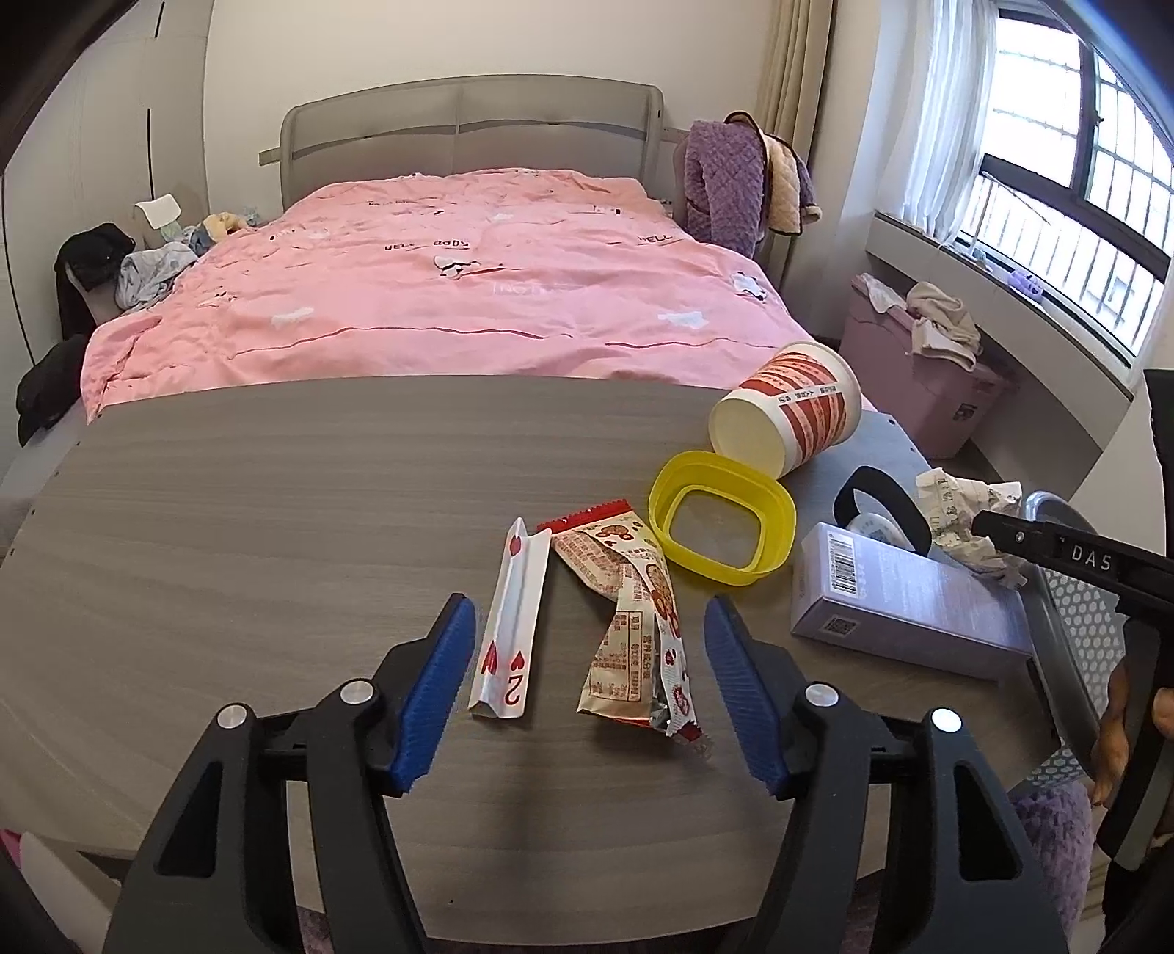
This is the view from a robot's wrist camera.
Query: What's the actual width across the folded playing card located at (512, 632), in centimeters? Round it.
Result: approximately 2 cm
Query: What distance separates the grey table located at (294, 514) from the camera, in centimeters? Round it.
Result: approximately 20 cm
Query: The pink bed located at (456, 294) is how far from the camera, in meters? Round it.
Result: approximately 0.60 m
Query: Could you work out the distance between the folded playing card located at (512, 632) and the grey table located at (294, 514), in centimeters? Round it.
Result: approximately 14 cm
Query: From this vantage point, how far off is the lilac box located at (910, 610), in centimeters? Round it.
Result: approximately 16 cm
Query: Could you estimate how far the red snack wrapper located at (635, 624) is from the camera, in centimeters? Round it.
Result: approximately 15 cm
